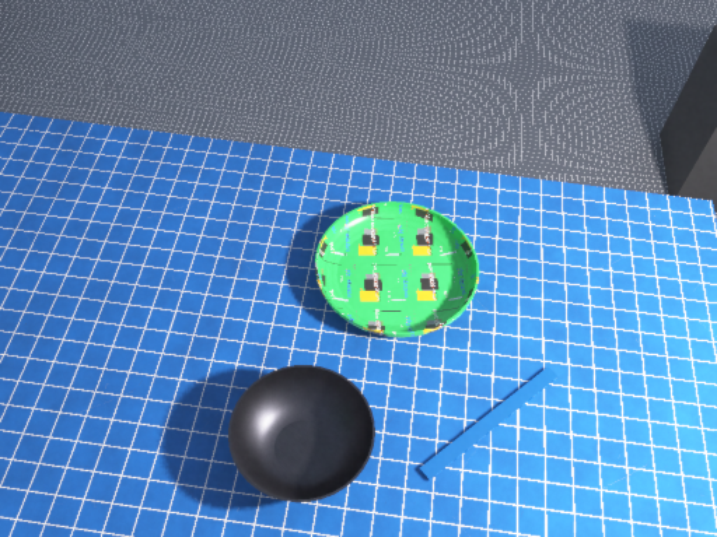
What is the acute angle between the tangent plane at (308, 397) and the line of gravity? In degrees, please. 46°
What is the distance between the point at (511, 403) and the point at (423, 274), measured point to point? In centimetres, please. 23 centimeters
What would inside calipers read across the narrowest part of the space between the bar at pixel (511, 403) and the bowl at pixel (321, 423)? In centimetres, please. 7 centimeters
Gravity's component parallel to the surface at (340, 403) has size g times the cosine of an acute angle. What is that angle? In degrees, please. 39°
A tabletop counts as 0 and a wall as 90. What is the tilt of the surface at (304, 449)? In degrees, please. 0°
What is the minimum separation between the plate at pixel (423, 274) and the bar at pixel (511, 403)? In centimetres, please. 13 centimeters
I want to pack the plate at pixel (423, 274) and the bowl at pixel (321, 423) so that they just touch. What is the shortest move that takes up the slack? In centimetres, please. 9 centimeters
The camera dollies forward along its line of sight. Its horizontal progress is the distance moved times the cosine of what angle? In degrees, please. 54°
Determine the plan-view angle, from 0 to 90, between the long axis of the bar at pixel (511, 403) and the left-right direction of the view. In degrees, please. 39°
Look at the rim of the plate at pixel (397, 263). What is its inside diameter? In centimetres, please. 23 centimeters
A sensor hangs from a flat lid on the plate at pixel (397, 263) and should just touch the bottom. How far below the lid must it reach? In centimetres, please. 3 centimeters
